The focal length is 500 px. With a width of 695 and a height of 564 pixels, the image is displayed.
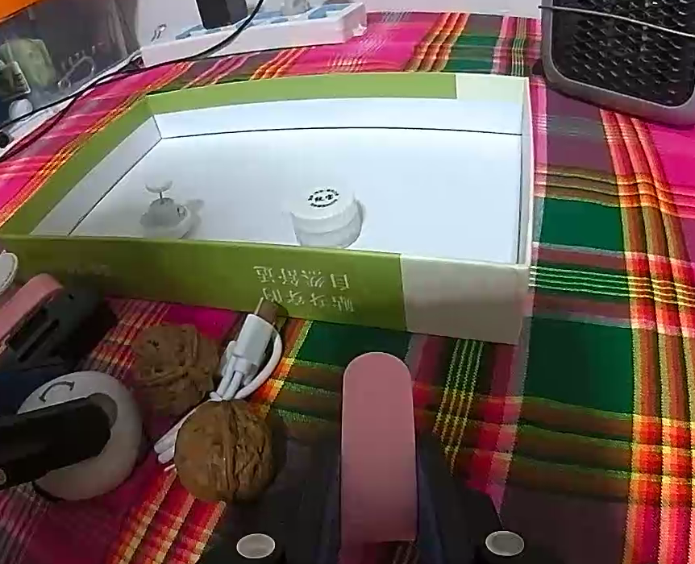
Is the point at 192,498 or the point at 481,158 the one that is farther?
the point at 481,158

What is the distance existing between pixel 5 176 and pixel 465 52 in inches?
16.51

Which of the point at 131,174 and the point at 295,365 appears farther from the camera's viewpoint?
the point at 131,174

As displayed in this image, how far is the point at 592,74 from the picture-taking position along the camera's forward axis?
0.262 m

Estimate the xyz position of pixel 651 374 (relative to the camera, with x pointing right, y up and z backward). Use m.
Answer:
(0.100, -0.029, -0.139)

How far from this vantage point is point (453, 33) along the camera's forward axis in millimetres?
425

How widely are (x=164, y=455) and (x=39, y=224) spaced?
166mm

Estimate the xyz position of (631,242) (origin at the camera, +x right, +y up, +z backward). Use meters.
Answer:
(0.119, 0.019, -0.184)

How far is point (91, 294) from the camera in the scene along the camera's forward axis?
0.607 ft

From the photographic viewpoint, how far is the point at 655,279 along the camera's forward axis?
16.7 cm

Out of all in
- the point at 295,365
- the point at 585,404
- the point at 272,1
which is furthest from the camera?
the point at 272,1

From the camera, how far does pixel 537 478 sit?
12.3cm

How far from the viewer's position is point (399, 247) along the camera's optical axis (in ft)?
0.655

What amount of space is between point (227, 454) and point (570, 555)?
0.095 metres

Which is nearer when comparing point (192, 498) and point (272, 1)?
point (192, 498)

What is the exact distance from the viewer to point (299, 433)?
0.480ft

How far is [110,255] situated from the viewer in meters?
0.184

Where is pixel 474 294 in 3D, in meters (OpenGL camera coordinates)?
(0.038, -0.003, -0.144)

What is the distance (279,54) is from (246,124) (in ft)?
0.569

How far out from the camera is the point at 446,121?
0.259m

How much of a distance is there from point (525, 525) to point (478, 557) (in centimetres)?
5.3

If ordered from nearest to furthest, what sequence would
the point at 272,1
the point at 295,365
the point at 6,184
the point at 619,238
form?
the point at 295,365
the point at 619,238
the point at 6,184
the point at 272,1

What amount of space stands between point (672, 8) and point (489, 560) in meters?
0.291
